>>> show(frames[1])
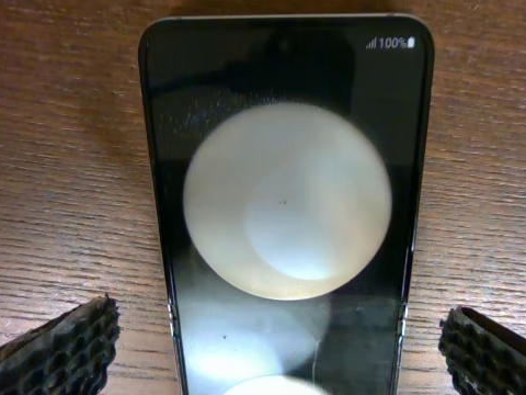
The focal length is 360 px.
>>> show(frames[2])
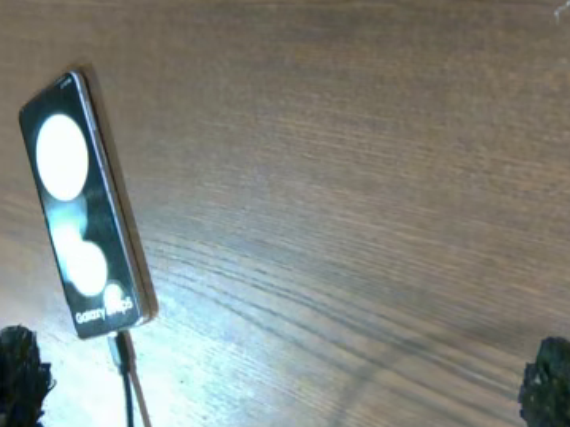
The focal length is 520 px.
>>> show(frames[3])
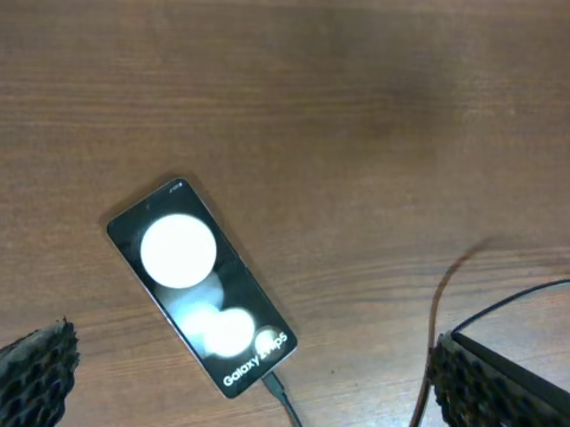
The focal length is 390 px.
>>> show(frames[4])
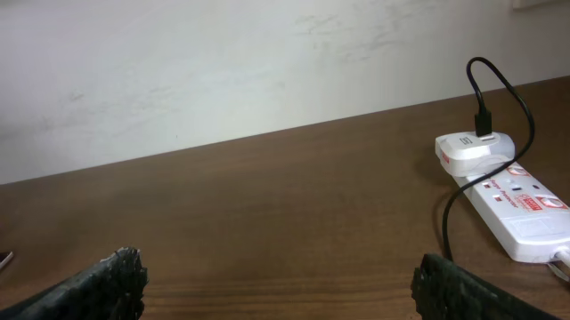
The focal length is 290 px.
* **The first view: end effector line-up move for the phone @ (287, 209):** right 0.0 inches / up 1.1 inches
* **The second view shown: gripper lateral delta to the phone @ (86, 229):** left 5.1 inches
